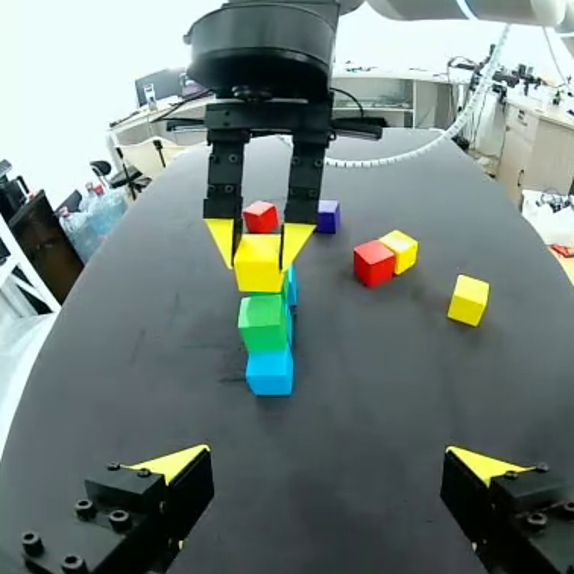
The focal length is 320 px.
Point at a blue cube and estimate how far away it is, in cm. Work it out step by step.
Pixel: (269, 369)
Opposite edges: (246, 372), (292, 372)
Apparent size = 292 - 246 = 46 px
True size ≈ 3.4 cm
Depth = focal length * true size / apparent size = 320 * 3.4 / 46 = 23.7 cm
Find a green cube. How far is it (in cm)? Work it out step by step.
Pixel: (261, 321)
Opposite edges: (261, 295), (264, 352)
Apparent size = sqrt((264 - 261)^2 + (352 - 295)^2) = 57 px
True size ≈ 4.1 cm
Depth = focal length * true size / apparent size = 320 * 4.1 / 57 = 23.0 cm
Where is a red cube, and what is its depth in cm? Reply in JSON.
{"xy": [374, 263], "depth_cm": 29.6}
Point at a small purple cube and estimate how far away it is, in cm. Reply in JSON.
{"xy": [330, 214], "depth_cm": 35.7}
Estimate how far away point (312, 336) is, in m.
0.282
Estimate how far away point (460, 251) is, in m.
0.348
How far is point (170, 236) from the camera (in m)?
0.413
